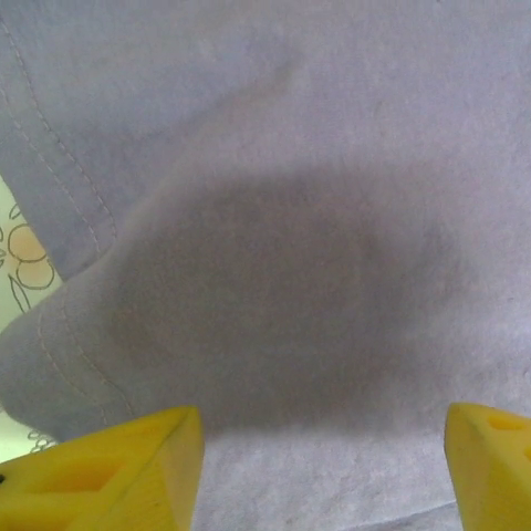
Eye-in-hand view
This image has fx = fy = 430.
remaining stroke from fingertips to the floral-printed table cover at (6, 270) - 0.031 meters.
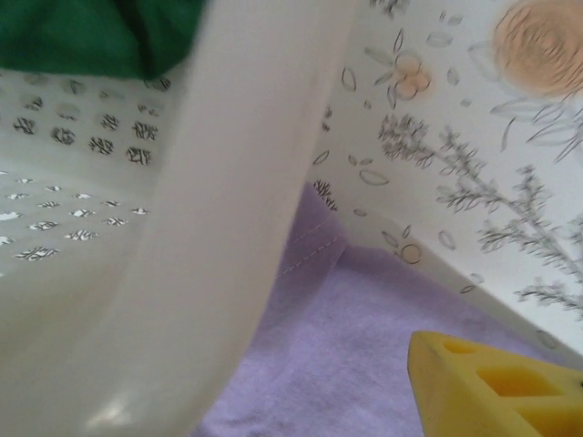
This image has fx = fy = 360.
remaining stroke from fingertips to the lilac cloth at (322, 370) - 0.027 meters.
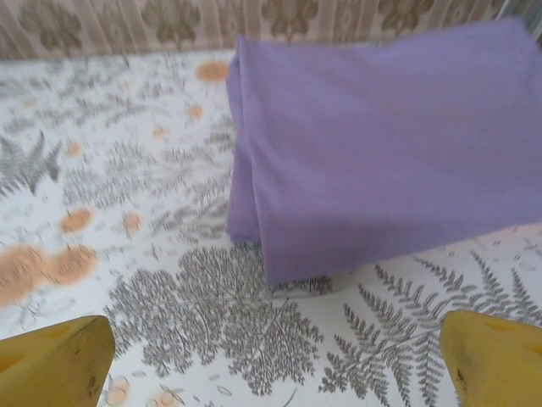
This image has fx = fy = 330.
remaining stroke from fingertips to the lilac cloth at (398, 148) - 0.164 meters.
